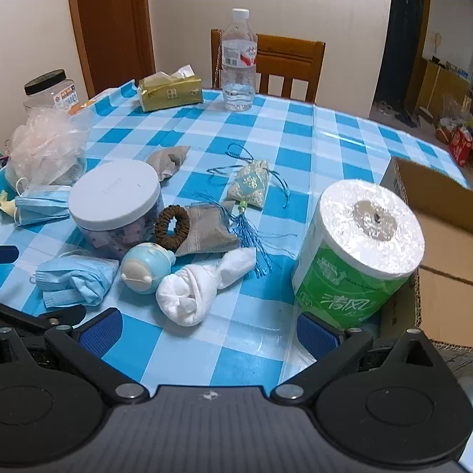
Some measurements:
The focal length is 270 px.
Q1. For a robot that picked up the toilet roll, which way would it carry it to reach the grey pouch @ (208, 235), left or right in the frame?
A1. Left

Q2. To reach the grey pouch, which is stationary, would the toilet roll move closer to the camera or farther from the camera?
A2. Farther

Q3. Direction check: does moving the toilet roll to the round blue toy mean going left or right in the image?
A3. Left

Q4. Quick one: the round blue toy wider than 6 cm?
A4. Nope

